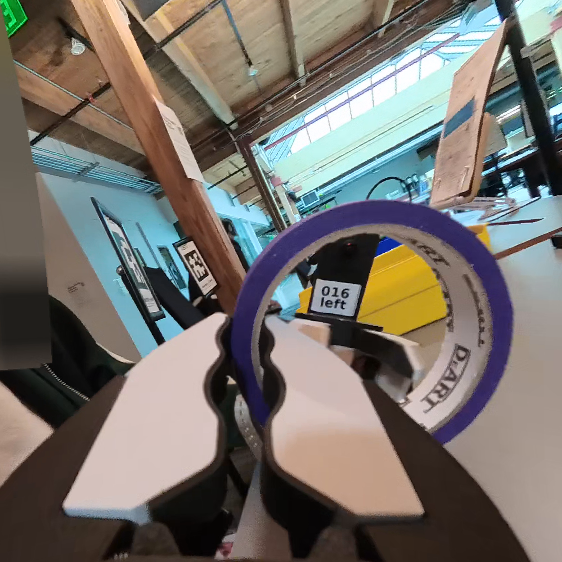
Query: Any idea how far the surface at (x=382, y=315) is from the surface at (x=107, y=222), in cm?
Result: 69 centimetres.
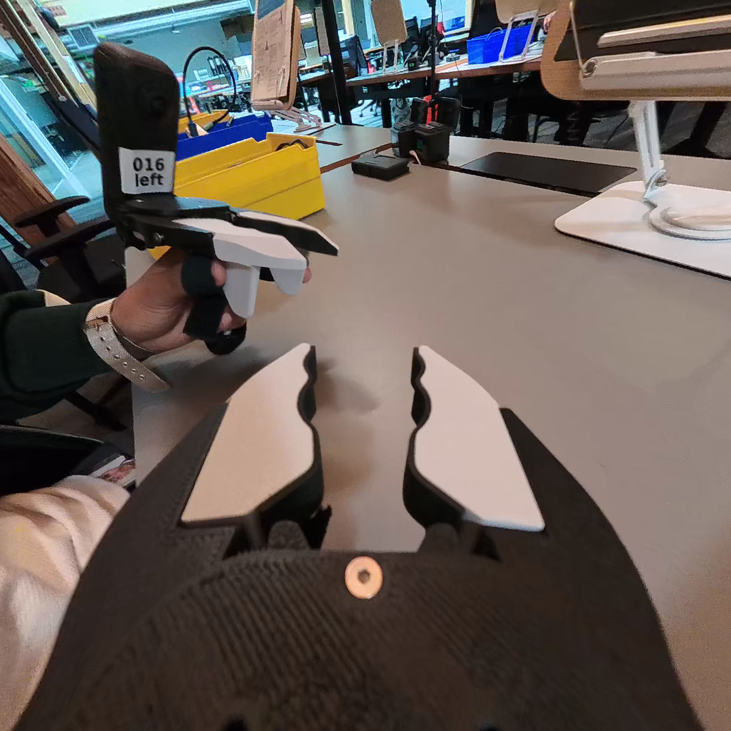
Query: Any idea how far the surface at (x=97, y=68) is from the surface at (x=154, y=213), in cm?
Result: 8 centimetres.
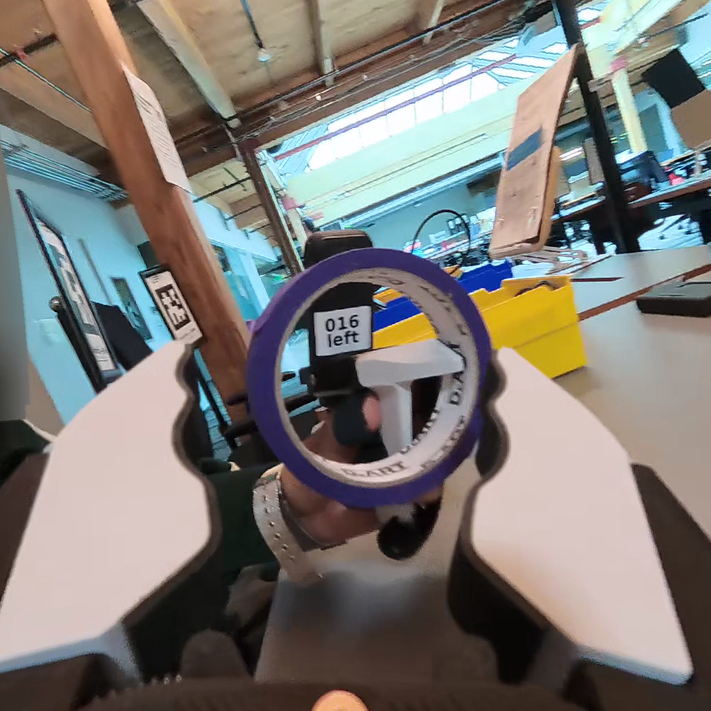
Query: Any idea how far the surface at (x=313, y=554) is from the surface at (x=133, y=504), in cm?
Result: 34 centimetres.
